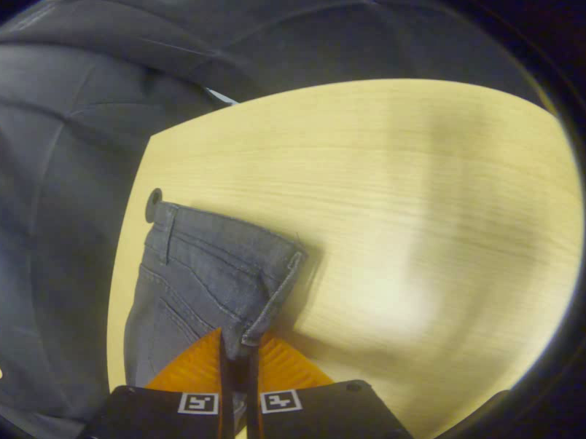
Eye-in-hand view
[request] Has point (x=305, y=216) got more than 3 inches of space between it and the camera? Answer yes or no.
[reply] yes
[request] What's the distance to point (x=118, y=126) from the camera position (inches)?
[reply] ~16.0 inches
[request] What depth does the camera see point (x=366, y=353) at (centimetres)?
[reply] ~11.3 centimetres
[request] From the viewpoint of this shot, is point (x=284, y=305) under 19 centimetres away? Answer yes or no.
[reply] yes
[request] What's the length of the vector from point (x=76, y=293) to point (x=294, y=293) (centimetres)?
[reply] ~64.0 centimetres
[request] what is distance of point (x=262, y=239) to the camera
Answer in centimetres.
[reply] ~14.4 centimetres
